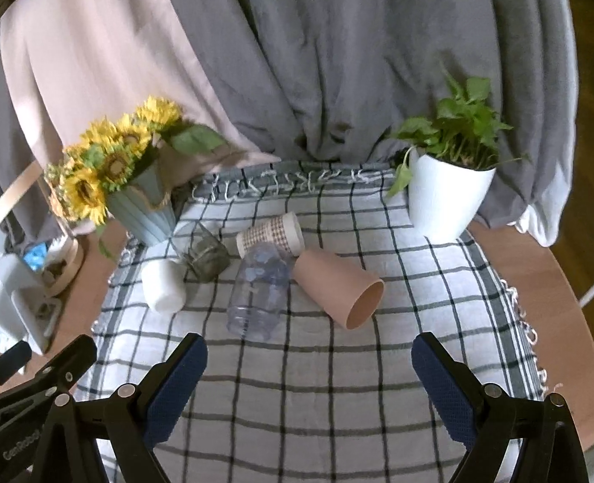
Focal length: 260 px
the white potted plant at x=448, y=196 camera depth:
329mm
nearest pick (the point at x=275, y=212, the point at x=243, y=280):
the point at x=243, y=280
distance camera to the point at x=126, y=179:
311mm
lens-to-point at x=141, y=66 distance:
351mm
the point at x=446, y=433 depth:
202mm
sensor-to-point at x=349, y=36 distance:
294mm
